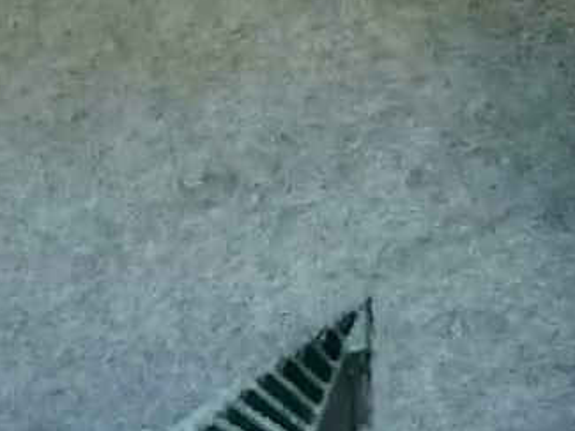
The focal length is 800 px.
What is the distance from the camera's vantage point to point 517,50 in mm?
284

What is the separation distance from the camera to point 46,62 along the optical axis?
0.346 metres

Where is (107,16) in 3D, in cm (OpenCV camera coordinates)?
(-7.6, -8.4, 35.3)

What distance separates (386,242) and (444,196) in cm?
2.5

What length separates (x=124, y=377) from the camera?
0.251m

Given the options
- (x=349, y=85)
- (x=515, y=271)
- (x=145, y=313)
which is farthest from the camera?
(x=349, y=85)

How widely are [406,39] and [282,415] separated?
220 millimetres

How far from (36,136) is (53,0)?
0.261 ft

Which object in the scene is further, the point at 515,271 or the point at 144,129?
the point at 144,129

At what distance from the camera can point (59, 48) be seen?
34.9 cm

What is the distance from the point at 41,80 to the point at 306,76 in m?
0.112

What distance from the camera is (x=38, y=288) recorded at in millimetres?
279

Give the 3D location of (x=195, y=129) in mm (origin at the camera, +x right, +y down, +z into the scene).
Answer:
(-34, -32, 302)

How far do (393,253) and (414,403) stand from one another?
50 millimetres

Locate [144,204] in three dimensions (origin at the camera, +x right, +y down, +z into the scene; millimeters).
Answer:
(-49, -4, 289)

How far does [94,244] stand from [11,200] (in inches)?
1.68

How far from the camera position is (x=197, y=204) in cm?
28.2

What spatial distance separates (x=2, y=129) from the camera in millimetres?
328

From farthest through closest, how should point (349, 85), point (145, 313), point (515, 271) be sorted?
point (349, 85) → point (145, 313) → point (515, 271)

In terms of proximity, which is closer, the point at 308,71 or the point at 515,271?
the point at 515,271

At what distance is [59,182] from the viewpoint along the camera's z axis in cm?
30.5

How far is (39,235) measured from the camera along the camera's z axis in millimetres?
293

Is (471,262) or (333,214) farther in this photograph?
(333,214)
